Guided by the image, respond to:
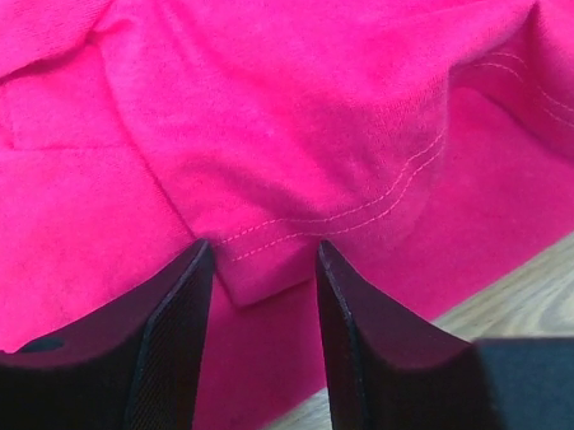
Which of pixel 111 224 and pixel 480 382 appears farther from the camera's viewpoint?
pixel 111 224

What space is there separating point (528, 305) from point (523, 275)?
0.036ft

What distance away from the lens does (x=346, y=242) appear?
14.9 centimetres

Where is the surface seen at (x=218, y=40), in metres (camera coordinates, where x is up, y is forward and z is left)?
(0.051, 0.142, 0.020)

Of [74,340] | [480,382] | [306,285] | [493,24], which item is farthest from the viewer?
[306,285]

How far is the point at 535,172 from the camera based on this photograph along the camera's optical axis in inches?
6.89

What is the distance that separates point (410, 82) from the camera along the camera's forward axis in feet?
0.42

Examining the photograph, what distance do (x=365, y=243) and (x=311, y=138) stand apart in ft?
0.12

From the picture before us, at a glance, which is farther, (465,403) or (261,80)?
(261,80)

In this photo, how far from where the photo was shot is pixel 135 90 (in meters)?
0.14

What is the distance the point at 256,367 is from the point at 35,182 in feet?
0.28

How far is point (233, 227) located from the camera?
0.14 m

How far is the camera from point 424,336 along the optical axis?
79 mm

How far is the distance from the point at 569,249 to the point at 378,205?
0.289 feet

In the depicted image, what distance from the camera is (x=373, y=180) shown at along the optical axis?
0.454ft

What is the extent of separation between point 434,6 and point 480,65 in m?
0.02

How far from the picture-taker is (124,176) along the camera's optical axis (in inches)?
5.66

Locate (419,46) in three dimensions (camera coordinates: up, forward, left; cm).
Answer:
(4.7, 13.5, -3.6)

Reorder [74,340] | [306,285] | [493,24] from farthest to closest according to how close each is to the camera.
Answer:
[306,285] > [493,24] > [74,340]

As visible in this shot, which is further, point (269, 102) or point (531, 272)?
point (531, 272)

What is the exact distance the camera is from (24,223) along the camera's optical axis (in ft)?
0.45

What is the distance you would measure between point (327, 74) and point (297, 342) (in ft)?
0.27

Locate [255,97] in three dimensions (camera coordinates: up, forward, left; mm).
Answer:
(34, 142, 9)
